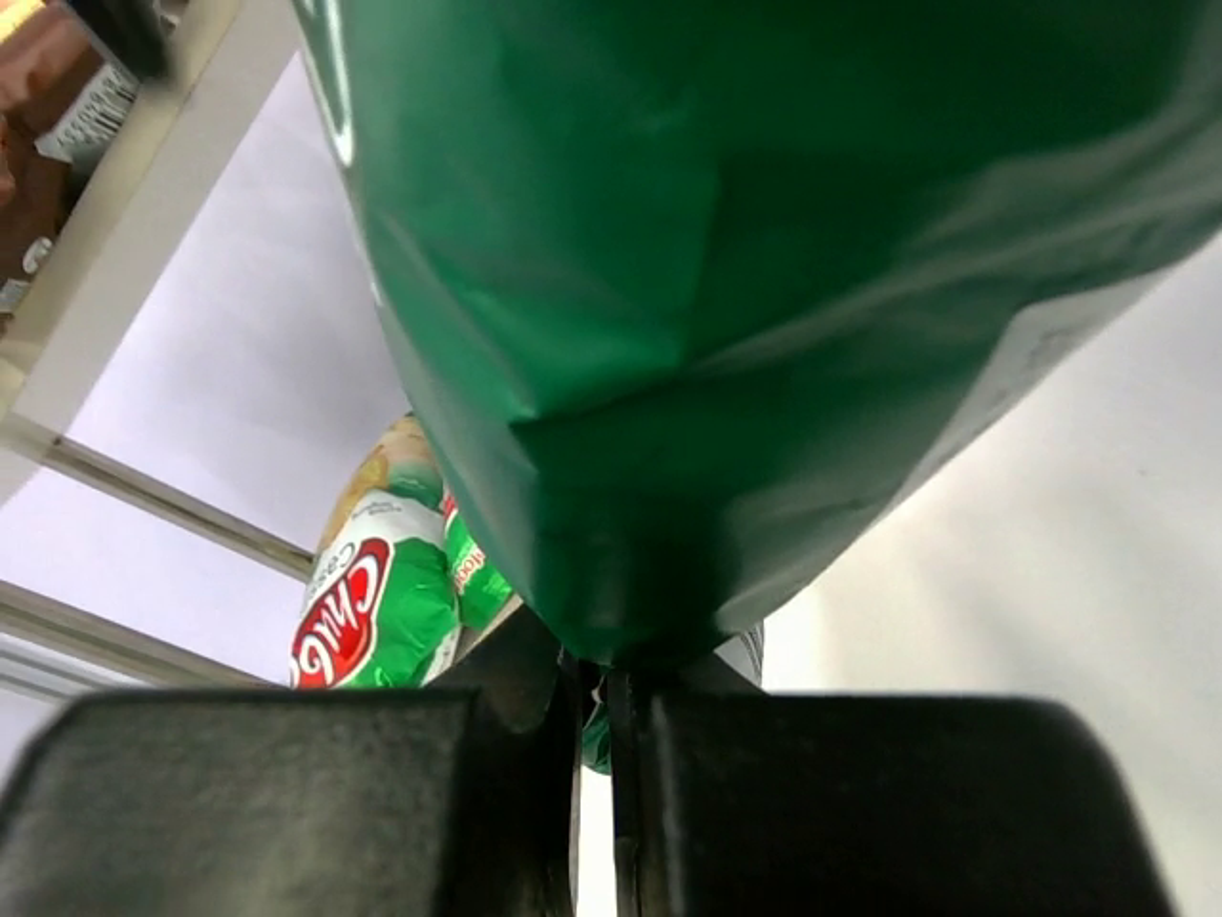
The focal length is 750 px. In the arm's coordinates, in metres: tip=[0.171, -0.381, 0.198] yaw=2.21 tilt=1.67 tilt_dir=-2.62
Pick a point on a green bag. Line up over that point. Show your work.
Green bag: pixel (726, 287)
Going straight down, the gripper lands at: (1049, 830)
Gap right in the image ≈ 0.073 m, after correcting for the viewing angle (in raw pixels, the point is left of the landing spot)
Gap up in the image ≈ -0.056 m, after correcting for the viewing angle (in raw pixels, the point is above the landing spot)
Image right, in the arm's axes = (cos(yaw), sin(yaw)) = (cos(2.21), sin(2.21)) = (-0.597, 0.803)
Image up, in the arm's axes = (-sin(yaw), cos(yaw)) = (-0.803, -0.597)
Move = gap right × image right + gap up × image up = 0.073 × (-0.597, 0.803) + (-0.056) × (-0.803, -0.597) = (0.001, 0.092) m
New position = tip + move = (0.171, -0.381) + (0.001, 0.092) = (0.172, -0.289) m
Length of the move = √(0.001² + 0.092²) = 0.092 m
Lined up already (within 0.02 m)? 0.092 ≥ 0.02, so no
